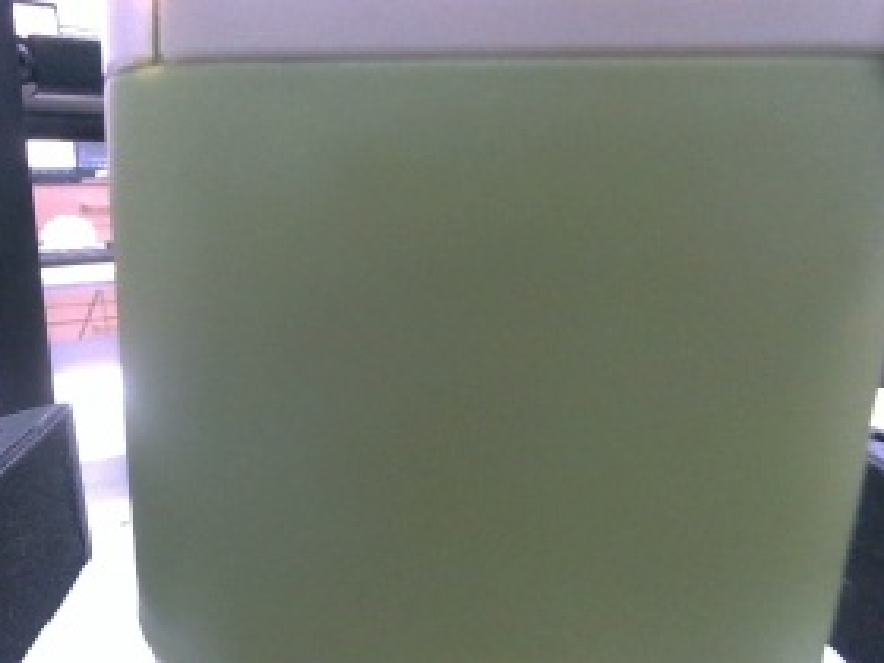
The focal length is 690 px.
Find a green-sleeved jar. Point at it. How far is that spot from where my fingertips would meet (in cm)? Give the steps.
Where the fingertips would meet: at (406, 425), depth ~ 11.4 cm
Green-sleeved jar: at (490, 393), depth ~ 4.5 cm
Ahead = object depth - fingertip depth = 4.5 - 11.4 = -6.9 cm
Right of the fingertips ~ 0.0 cm
Down from the fingertips ~ -0.7 cm
Total distance = sqrt(ahead**2 + right**2 + down**2) = sqrt((-6.9)**2 + 0.0**2 + (-0.7)**2) = 6.9 cm
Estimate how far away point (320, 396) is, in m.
0.046
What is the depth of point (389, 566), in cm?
4.9
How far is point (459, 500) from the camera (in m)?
0.047
